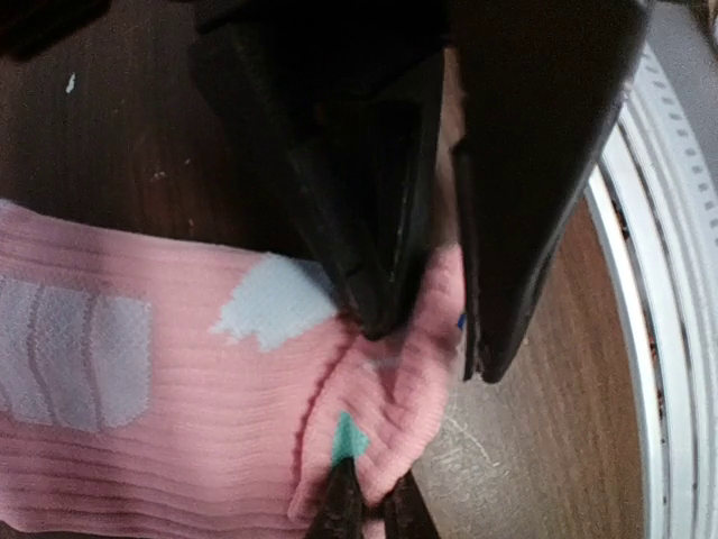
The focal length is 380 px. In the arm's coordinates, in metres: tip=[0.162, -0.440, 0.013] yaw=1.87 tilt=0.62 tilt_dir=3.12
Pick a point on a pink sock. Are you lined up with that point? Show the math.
Pink sock: at (187, 384)
Going straight down, the gripper lands at: (365, 466)
Gap right in the image ≈ -0.049 m
Gap up in the image ≈ 0.025 m
Image right, in the arm's axes = (cos(yaw), sin(yaw)) = (cos(1.87), sin(1.87)) = (-0.295, 0.956)
Image up, in the arm's axes = (-sin(yaw), cos(yaw)) = (-0.956, -0.295)
Move = gap right × image right + gap up × image up = -0.049 × (-0.295, 0.956) + 0.025 × (-0.956, -0.295) = (-0.009, -0.054) m
Target = tip + move = (0.162, -0.440) + (-0.009, -0.054) = (0.153, -0.494) m
Length of the move = √((-0.009)² + (-0.054)²) = 0.055 m
Lined up (within 0.02 m)? 0.055 ≥ 0.02, so no
